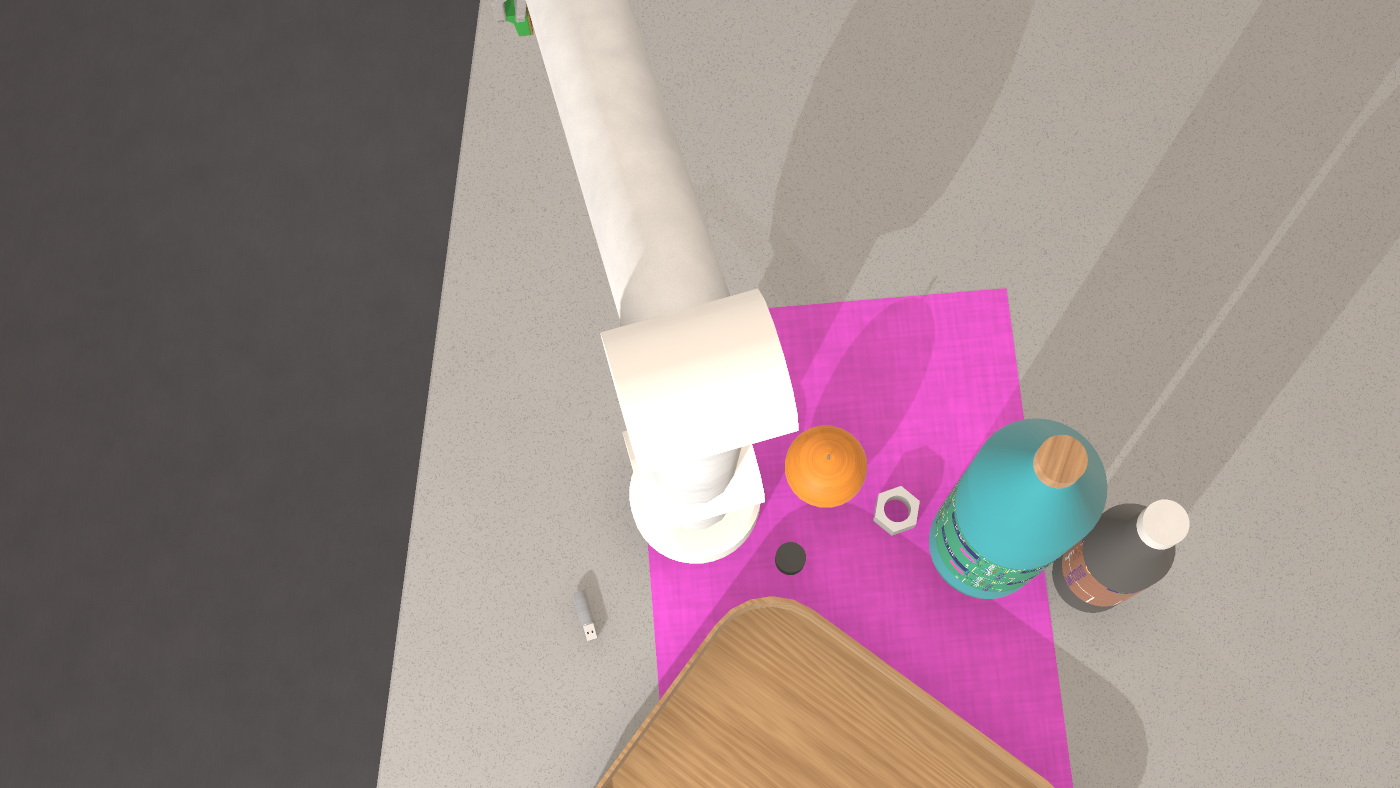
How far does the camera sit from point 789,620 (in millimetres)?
1317

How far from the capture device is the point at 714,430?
0.852 meters

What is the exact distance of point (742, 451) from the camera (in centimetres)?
118.3

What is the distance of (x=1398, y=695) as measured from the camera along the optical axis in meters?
1.301

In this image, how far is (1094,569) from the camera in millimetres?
1197

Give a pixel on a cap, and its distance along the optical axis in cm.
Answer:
(790, 558), 131.7 cm

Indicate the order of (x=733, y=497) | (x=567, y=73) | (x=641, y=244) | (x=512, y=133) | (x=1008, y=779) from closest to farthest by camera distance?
(x=641, y=244)
(x=567, y=73)
(x=733, y=497)
(x=1008, y=779)
(x=512, y=133)

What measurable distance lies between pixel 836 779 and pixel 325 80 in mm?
1507

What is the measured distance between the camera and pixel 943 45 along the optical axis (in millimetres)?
1438

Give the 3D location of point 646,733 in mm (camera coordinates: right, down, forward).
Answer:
(-41, 257, 1297)

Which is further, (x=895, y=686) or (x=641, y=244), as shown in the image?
(x=895, y=686)

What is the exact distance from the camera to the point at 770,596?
1.285 metres

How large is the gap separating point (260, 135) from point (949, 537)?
4.947ft

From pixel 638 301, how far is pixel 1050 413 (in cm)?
57.2

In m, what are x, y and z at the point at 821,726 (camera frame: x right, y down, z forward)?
(0.092, 0.252, 1.297)

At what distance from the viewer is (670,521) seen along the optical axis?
1.197 m

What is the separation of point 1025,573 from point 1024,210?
0.348 meters

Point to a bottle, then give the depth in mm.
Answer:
(1120, 555), 1162 mm

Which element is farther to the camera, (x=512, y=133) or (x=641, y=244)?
(x=512, y=133)
